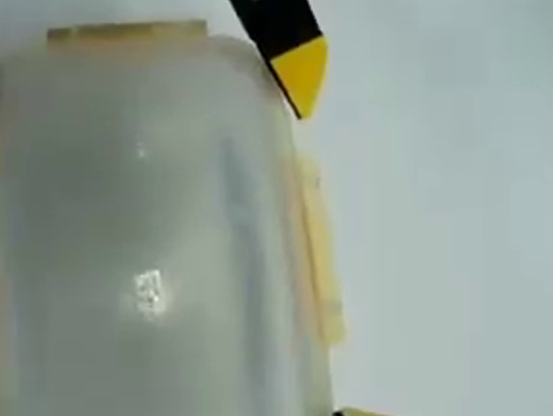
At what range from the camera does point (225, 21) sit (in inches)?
9.40

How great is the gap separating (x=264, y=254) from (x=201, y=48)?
8.1 cm

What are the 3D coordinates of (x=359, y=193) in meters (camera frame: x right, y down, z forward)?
(0.047, -0.008, 0.226)

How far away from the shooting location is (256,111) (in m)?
0.145

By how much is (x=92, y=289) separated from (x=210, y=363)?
0.143ft

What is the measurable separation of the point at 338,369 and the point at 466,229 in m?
0.126

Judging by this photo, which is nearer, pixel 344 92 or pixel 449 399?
pixel 449 399

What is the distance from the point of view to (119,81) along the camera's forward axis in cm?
13.2

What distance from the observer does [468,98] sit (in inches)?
11.47

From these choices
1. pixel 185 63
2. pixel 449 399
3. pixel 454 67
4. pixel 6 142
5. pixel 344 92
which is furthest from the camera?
pixel 454 67

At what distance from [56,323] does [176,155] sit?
0.222ft

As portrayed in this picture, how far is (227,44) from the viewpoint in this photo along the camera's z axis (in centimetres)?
15.0

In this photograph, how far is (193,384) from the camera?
11.3 centimetres

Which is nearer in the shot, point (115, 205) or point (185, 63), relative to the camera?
point (115, 205)

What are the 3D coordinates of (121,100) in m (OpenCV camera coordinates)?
(-0.053, -0.039, 0.131)

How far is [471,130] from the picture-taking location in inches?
10.98

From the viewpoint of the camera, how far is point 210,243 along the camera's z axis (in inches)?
5.02

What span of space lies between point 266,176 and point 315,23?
5.4 cm

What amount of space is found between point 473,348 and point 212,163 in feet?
0.656

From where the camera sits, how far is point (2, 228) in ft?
0.354

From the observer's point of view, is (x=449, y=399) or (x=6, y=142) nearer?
(x=6, y=142)

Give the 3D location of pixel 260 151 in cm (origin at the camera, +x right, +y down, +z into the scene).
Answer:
(-0.5, -2.0, 14.2)

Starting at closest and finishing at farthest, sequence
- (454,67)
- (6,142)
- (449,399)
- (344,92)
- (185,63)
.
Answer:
1. (6,142)
2. (185,63)
3. (449,399)
4. (344,92)
5. (454,67)
